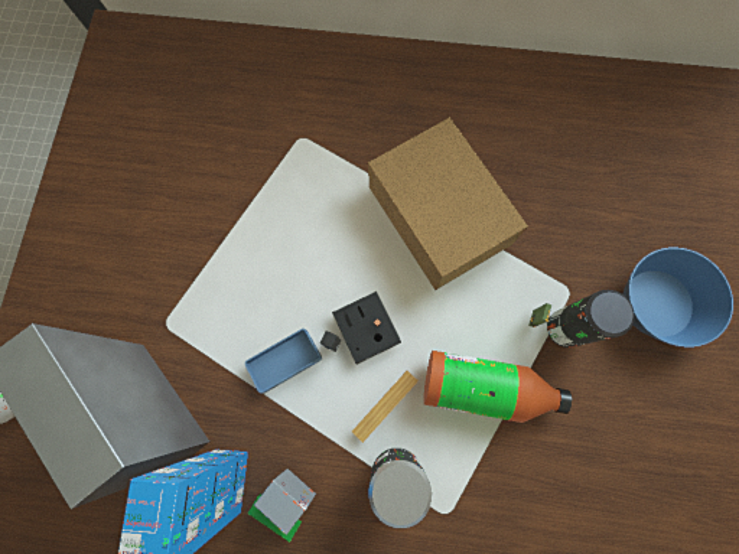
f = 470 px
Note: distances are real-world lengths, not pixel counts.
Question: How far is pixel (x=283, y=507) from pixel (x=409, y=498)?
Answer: around 14.4 cm

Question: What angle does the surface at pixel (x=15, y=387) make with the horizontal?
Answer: around 0 deg

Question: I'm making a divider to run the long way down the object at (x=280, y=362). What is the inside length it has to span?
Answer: around 8.8 cm

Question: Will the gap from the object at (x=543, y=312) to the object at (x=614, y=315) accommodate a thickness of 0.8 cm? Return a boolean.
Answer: true

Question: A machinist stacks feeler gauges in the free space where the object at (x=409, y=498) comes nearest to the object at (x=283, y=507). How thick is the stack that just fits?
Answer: around 7.3 cm

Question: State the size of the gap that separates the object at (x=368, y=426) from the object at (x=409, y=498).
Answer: around 2.6 cm

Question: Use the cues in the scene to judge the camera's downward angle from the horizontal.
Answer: around 76 deg

